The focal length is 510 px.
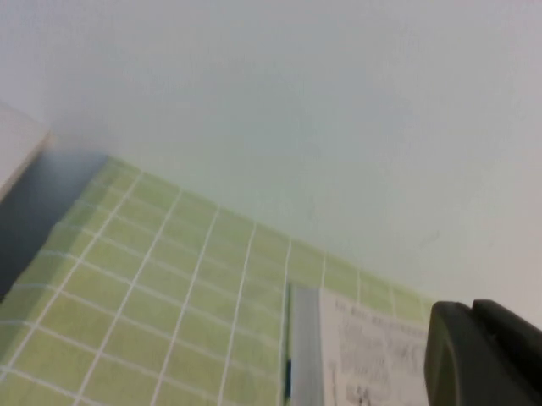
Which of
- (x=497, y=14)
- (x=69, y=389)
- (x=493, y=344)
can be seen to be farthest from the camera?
(x=497, y=14)

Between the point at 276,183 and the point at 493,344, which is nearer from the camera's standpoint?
the point at 493,344

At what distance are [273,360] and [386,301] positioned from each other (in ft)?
0.74

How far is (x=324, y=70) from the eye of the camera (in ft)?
1.70

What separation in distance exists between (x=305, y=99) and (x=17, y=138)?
0.30 m

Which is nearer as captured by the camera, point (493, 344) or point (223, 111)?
point (493, 344)

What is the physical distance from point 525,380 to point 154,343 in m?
0.37

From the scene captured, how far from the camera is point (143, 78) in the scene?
534mm

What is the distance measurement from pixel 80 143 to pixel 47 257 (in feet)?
0.64

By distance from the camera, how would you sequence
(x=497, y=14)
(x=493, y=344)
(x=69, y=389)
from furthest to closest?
(x=497, y=14)
(x=69, y=389)
(x=493, y=344)

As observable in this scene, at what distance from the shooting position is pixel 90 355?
369 millimetres

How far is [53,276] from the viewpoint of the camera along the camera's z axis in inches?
16.13

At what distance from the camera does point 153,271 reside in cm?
46.7

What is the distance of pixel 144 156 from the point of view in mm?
587

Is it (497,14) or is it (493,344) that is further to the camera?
(497,14)

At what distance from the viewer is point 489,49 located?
19.54 inches

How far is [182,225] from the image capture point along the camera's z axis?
21.52 inches

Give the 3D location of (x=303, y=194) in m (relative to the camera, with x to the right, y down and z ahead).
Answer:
(0.042, -0.017, 0.605)

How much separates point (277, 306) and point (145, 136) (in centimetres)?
23.9

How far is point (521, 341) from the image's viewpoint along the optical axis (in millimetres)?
82

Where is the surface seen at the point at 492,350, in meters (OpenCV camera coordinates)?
(0.033, 0.021, 0.076)

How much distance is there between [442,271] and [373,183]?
0.554ft

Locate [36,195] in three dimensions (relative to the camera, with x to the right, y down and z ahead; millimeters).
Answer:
(-281, -17, 625)
